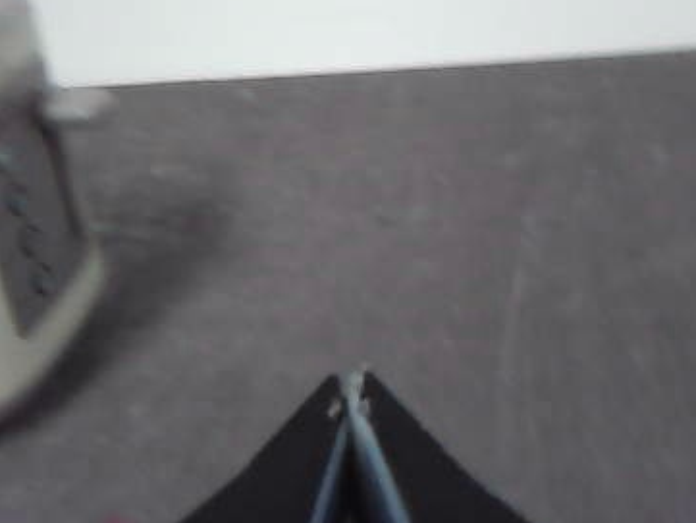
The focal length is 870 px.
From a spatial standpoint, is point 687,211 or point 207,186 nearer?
point 687,211

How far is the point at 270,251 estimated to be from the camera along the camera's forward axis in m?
0.537

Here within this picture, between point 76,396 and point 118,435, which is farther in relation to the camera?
point 76,396

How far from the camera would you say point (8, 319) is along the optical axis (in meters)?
0.389

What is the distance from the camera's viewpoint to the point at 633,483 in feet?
1.160

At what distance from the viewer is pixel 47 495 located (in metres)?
0.379

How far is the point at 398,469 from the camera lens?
0.099 meters

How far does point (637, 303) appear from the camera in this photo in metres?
0.454

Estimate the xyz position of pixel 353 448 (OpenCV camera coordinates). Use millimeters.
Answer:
(1, 24, 112)

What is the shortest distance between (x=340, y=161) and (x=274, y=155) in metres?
0.053

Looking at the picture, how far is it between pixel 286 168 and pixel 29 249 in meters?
0.266

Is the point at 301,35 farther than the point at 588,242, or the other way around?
the point at 301,35

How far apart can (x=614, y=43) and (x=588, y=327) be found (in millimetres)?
410

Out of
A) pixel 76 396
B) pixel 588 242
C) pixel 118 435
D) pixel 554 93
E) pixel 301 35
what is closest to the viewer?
pixel 118 435

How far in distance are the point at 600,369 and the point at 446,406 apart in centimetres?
7.7

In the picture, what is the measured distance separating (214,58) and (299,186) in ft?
0.833

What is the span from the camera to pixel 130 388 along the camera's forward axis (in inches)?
17.10

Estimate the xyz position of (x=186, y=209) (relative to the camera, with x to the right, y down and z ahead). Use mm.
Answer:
(-111, -36, 596)

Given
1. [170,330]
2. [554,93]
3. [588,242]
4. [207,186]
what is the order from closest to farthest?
[170,330], [588,242], [207,186], [554,93]

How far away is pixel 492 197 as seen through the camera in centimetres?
56.7

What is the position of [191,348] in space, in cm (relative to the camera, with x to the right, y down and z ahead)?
(-8.2, 4.6, 45.9)

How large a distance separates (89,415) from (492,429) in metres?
0.190

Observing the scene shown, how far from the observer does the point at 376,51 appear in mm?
786
